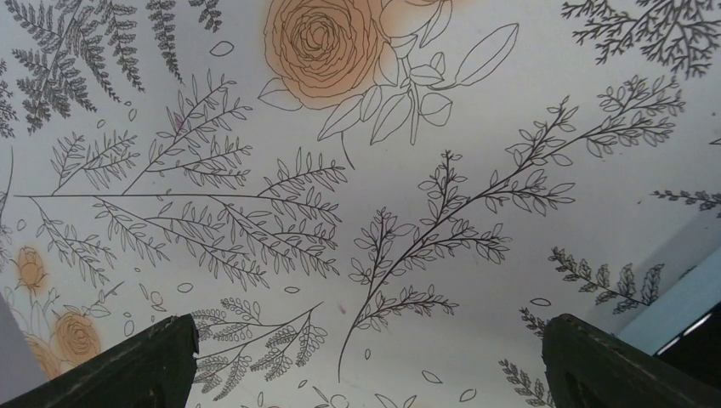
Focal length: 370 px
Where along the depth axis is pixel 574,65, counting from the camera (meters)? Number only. 0.093
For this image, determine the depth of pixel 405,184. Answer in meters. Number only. 0.111
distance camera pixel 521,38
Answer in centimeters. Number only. 9.5
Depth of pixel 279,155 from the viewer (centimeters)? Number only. 12.2
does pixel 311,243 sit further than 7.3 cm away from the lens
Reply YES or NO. YES.
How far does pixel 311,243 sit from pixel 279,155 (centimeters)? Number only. 3.1
